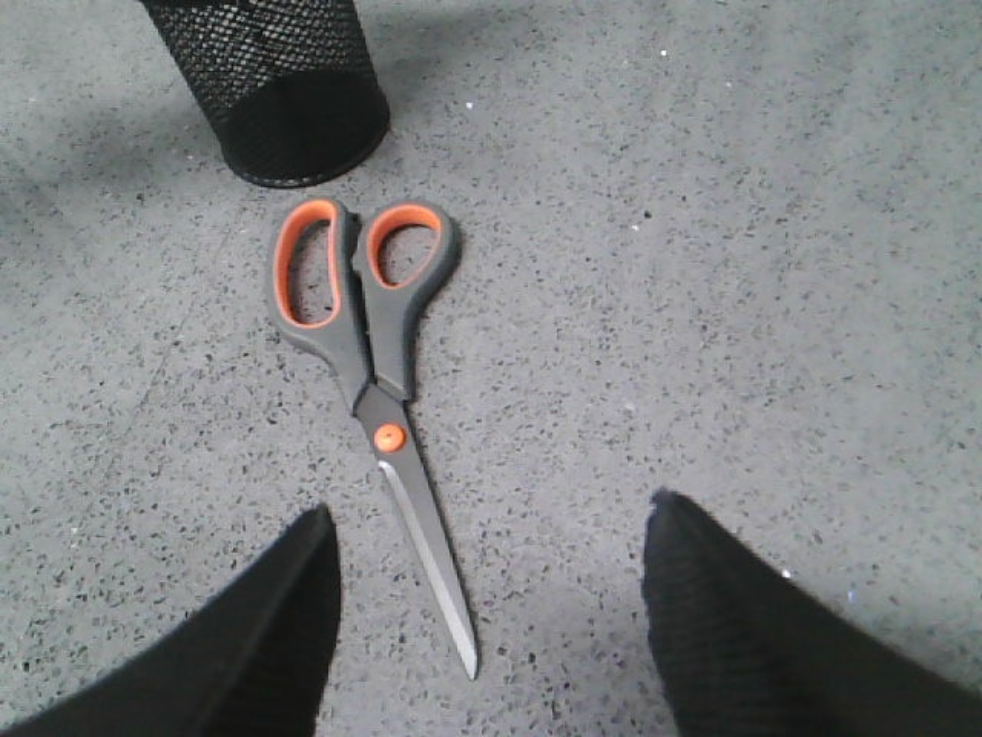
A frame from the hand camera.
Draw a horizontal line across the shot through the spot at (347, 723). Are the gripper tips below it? No.
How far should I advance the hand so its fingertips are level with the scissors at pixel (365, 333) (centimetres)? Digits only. 17.1
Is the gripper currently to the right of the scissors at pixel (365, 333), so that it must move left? Yes.
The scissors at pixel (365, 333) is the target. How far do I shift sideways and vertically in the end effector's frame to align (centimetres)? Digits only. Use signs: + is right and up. (-4.8, -2.2)
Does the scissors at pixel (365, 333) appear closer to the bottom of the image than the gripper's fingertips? No.
